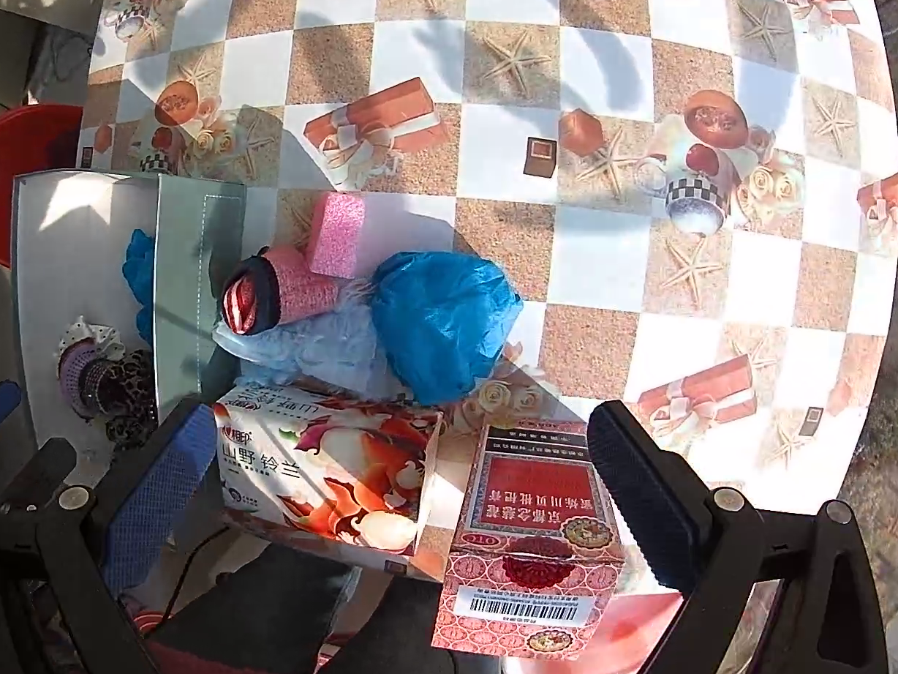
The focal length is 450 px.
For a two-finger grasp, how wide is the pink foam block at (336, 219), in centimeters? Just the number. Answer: 2.8
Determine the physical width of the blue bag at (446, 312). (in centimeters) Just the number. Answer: 8.5
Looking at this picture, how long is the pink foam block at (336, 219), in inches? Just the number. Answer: 1.8
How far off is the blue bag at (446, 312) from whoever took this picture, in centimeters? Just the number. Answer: 25.5
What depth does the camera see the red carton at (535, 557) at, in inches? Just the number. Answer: 6.1
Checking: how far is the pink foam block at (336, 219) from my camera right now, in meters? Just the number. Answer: 0.246
